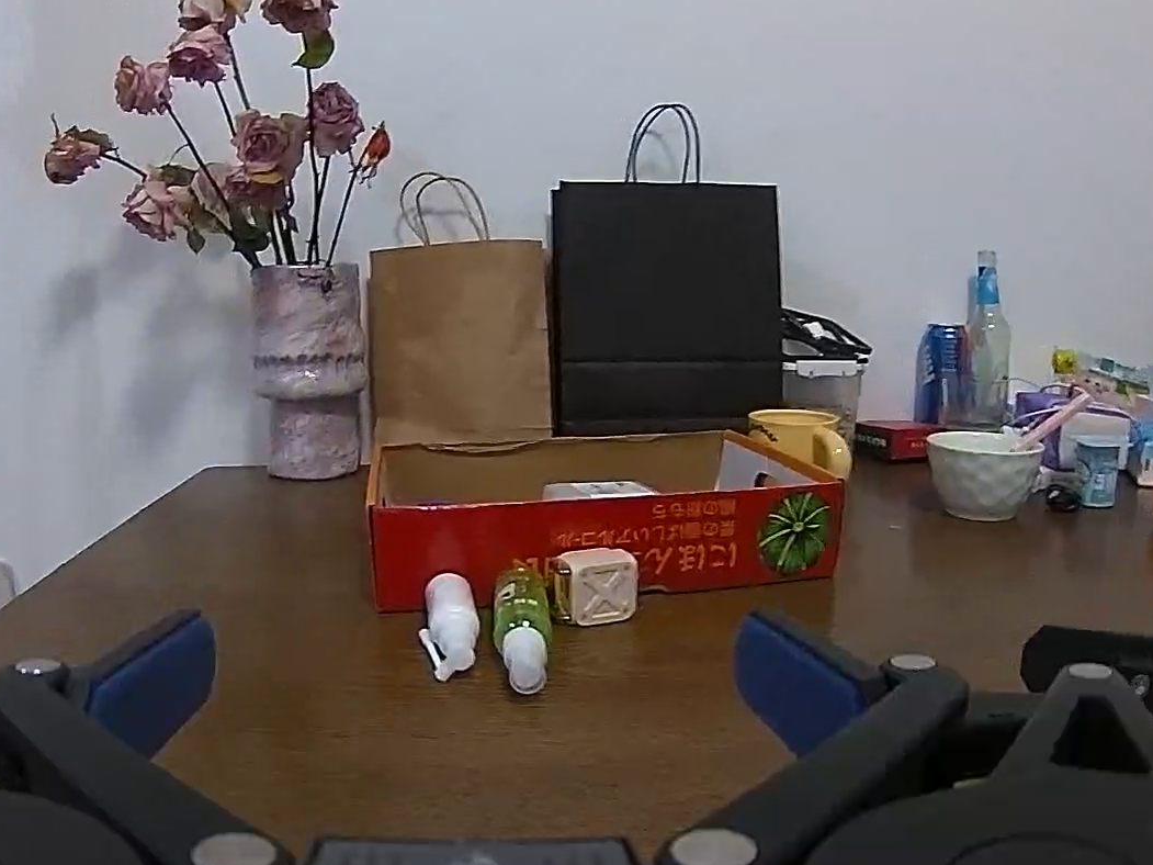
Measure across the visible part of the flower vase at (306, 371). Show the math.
True size ≈ 12.2 cm
Edge pixels: (255, 373), (365, 370)
Size in pixels = sqrt((365 - 255)^2 + (373 - 370)^2) = 110 px
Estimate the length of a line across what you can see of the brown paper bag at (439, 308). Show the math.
True size ≈ 20.5 cm
Edge pixels: (369, 310), (546, 305)
Size in pixels = sqrt((546 - 369)^2 + (310 - 305)^2) = 177 px
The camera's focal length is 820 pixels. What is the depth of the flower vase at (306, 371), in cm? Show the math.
Depth = focal length * true size / size in pixels = 820 * 12.2 / 110 = 90.9 cm
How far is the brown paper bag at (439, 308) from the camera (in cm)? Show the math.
Depth = focal length * true size / size in pixels = 820 * 20.5 / 177 = 95.0 cm
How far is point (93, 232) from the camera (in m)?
0.965
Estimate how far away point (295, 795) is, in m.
0.306
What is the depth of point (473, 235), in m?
0.958
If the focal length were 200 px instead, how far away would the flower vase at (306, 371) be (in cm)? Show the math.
Depth = focal length * true size / size in pixels = 200 * 12.2 / 110 = 22.2 cm
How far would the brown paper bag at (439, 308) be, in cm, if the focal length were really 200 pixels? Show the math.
Depth = focal length * true size / size in pixels = 200 * 20.5 / 177 = 23.2 cm
